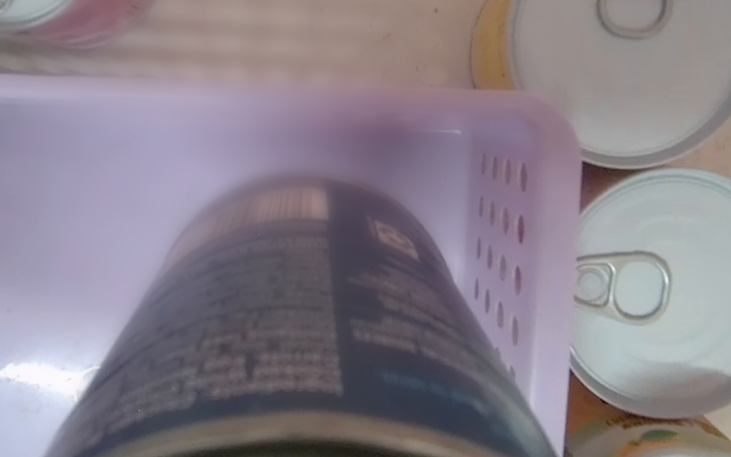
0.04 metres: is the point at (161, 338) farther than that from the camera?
Yes.
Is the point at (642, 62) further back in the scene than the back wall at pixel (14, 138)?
No.
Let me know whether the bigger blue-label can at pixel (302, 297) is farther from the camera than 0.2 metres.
No.
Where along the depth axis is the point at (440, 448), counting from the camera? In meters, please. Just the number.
0.066
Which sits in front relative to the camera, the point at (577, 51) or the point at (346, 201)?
point at (346, 201)
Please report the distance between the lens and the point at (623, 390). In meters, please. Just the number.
0.214
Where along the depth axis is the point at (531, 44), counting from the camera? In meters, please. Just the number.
0.194
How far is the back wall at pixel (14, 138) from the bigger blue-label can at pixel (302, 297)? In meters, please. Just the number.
0.225
